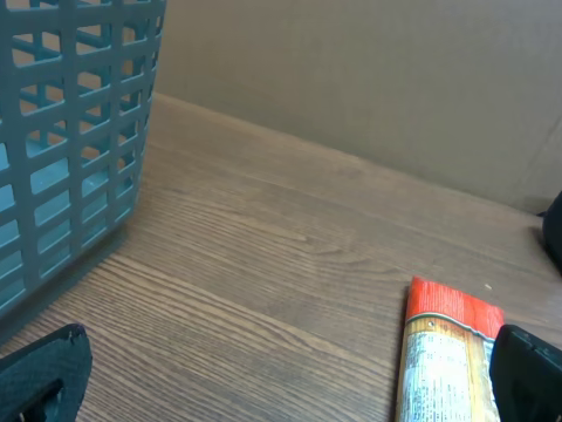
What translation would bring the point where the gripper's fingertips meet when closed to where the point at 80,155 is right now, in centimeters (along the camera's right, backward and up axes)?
(-11.7, -12.7, 6.7)

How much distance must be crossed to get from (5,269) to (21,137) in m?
0.086

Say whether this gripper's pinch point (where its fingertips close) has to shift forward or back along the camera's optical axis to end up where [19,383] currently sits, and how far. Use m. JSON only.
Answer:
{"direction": "back", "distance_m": 0.022}

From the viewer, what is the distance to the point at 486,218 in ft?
1.745

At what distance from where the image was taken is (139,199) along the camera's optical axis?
409 mm

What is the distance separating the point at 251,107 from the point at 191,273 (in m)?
0.403

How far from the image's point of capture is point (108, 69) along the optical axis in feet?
0.722

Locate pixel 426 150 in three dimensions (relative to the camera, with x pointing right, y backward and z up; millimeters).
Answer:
(228, -591, 94)

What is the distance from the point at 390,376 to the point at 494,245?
0.911ft

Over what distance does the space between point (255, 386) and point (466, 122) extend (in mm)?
481

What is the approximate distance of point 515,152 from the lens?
548 mm

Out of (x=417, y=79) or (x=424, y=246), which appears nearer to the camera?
(x=424, y=246)

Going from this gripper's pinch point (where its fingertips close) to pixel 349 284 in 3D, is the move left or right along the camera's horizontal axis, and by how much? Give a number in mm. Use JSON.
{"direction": "right", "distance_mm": 66}

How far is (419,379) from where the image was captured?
10.17 inches

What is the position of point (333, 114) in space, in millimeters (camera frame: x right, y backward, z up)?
(85, -618, 157)

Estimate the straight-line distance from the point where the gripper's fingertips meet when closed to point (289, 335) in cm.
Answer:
21.5

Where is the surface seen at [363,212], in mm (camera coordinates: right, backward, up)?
(104, -478, -2)

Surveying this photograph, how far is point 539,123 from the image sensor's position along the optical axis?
1.707 feet

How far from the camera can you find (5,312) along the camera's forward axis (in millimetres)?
223

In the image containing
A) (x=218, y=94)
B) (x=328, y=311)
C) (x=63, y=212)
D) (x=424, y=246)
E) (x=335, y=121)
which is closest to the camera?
(x=63, y=212)

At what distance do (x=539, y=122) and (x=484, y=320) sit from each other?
0.353 meters

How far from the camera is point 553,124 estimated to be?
20.28 inches

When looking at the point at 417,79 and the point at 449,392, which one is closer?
the point at 449,392

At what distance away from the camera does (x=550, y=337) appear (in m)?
0.358

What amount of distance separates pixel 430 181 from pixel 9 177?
55.3 cm

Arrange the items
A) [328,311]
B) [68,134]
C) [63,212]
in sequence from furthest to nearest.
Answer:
1. [328,311]
2. [63,212]
3. [68,134]

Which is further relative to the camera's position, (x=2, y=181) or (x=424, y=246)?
(x=424, y=246)
